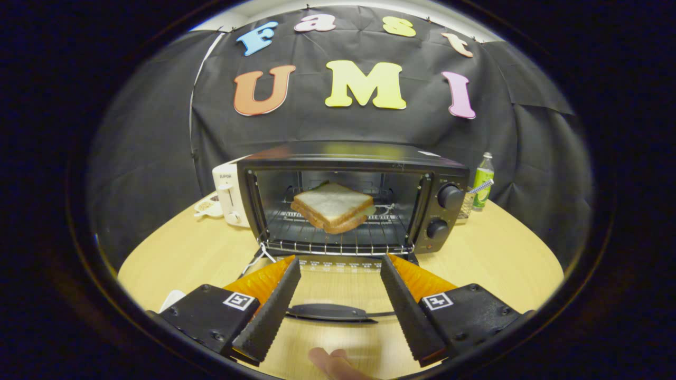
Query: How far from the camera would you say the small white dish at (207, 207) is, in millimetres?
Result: From the lens, the small white dish at (207, 207) is about 427mm away.
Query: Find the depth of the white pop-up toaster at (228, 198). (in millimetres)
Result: The white pop-up toaster at (228, 198) sits 323mm from the camera.
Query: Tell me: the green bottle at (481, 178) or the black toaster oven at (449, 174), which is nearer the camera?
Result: In the depth comparison of the green bottle at (481, 178) and the black toaster oven at (449, 174), the closer one is the black toaster oven.
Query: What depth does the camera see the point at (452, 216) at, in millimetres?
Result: The depth of the point at (452, 216) is 229mm.
